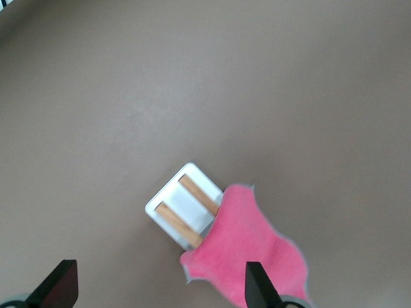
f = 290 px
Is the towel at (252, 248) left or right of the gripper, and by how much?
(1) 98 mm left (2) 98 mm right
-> (2) 98 mm right
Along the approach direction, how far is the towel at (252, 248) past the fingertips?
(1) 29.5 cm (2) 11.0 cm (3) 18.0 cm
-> (3) 18.0 cm
